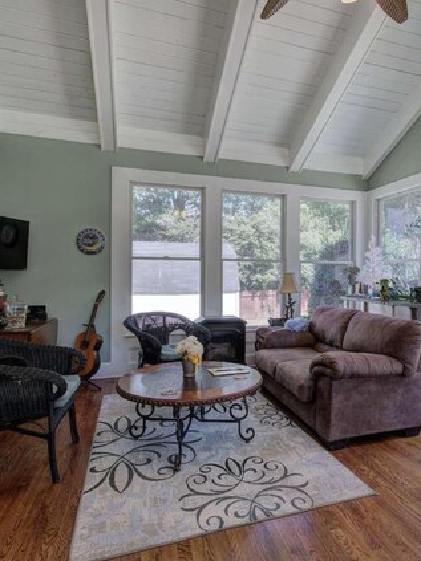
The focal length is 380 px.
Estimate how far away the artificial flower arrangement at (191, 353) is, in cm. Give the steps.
Endpoints: (196, 336), (196, 367)
Actual size ≈ 22.5 cm
Size in the image = 367 - 336 = 31 px
Distance from the camera = focal length * actual size / size in the image = 380 * 22.5 / 31 = 275.8 cm
